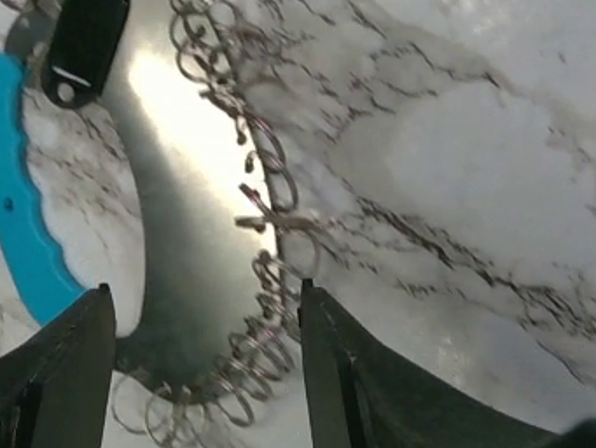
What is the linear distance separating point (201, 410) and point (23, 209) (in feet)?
0.343

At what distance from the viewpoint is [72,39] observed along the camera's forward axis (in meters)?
0.236

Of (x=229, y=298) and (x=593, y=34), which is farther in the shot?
(x=229, y=298)

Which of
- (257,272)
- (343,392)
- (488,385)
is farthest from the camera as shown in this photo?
(257,272)

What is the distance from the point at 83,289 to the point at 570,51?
18.6 centimetres

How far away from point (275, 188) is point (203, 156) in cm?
2.8

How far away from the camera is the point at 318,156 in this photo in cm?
21.7

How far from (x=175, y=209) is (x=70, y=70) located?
6.3 cm

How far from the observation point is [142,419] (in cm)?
25.7

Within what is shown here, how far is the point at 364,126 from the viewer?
0.210 m

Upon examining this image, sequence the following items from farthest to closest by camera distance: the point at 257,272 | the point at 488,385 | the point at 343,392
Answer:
1. the point at 257,272
2. the point at 488,385
3. the point at 343,392

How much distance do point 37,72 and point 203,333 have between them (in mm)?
118

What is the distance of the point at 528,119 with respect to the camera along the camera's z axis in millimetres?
193

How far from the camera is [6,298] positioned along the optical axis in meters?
0.277

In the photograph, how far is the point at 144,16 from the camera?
23.3cm

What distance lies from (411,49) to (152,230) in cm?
10.8

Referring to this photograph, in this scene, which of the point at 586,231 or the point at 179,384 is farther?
the point at 179,384

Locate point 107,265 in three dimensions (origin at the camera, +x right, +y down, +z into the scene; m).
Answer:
(-0.072, 0.015, 0.255)

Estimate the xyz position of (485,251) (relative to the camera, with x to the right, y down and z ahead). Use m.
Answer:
(0.053, 0.008, 0.202)

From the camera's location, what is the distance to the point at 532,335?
7.89 inches

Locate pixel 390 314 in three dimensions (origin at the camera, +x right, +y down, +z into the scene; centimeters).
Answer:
(2.8, 2.8, 21.5)

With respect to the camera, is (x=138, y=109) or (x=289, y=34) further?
(x=138, y=109)

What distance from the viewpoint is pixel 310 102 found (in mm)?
216
